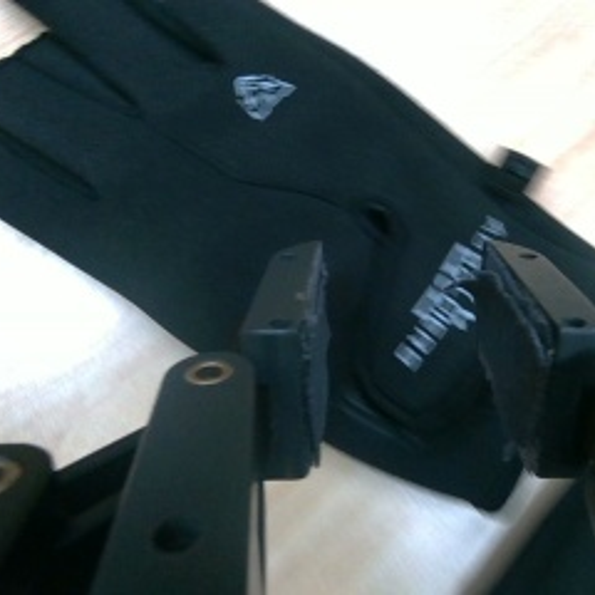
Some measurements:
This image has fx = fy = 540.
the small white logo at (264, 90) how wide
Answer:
Approximately 0.5 inches
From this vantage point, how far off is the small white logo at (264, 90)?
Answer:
Approximately 6.3 inches
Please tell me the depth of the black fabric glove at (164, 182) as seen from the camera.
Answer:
Approximately 6.0 inches
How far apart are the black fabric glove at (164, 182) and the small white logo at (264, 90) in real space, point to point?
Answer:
Approximately 1.6 inches
